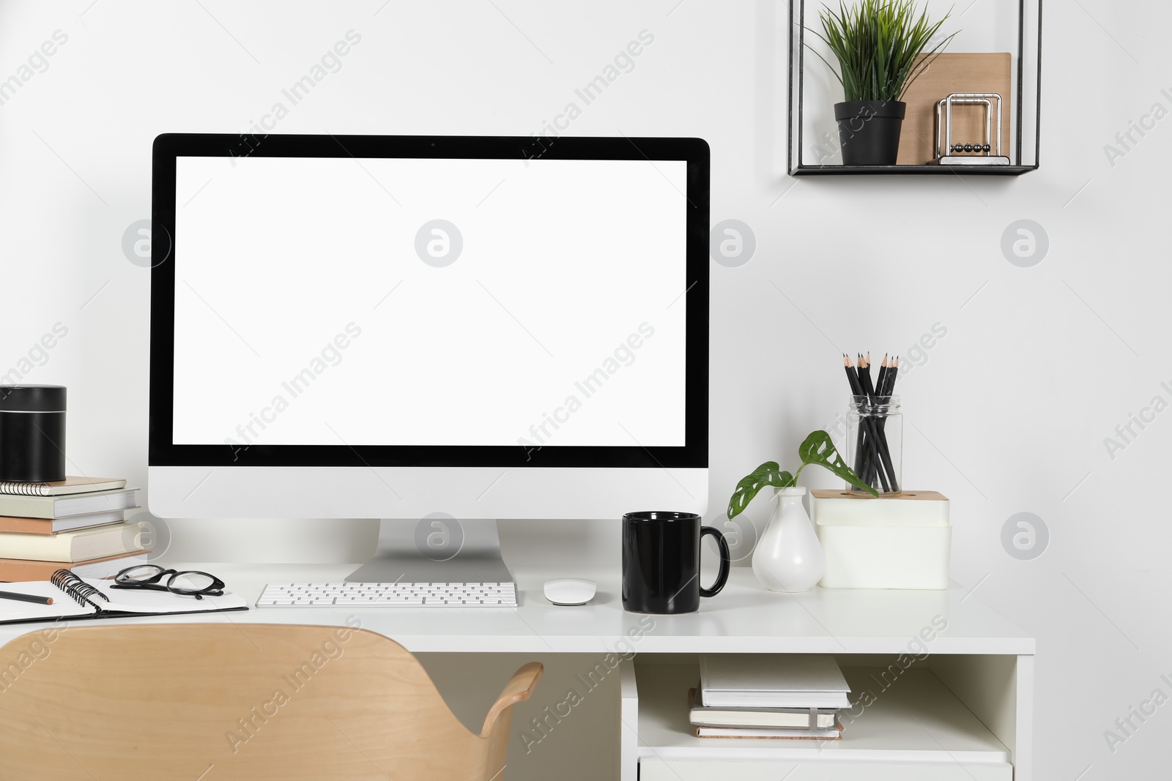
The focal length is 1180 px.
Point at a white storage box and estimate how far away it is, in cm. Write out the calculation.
Location: (883, 540)
Opposite edges: (814, 528), (951, 548)
Size in the image = sqrt((951 - 814)^2 + (548 - 528)^2) = 138 px
Actual size ≈ 16.0 cm
Distance from the camera = focal length * actual size / size in the image = 1180 * 16.0 / 138 = 136.8 cm
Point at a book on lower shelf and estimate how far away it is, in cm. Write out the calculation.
Location: (763, 722)
Opposite edges: (689, 716), (842, 727)
Size in the image = sqrt((842 - 689)^2 + (727 - 716)^2) = 153 px
Actual size ≈ 15.4 cm
Distance from the camera = focal length * actual size / size in the image = 1180 * 15.4 / 153 = 118.8 cm
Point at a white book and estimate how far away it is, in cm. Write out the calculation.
Location: (773, 681)
Opposite edges: (700, 678), (850, 687)
Size in the image = sqrt((850 - 700)^2 + (687 - 678)^2) = 150 px
Actual size ≈ 15.5 cm
Distance from the camera = focal length * actual size / size in the image = 1180 * 15.5 / 150 = 121.9 cm
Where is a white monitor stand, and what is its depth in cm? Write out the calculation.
Location: (435, 552)
Opposite edges: (346, 577), (499, 550)
Size in the image = sqrt((499 - 346)^2 + (577 - 550)^2) = 155 px
Actual size ≈ 19.0 cm
Distance from the camera = focal length * actual size / size in the image = 1180 * 19.0 / 155 = 144.6 cm
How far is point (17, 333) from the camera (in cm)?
163.8
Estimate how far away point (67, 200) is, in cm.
163.2
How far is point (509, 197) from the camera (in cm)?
138.4
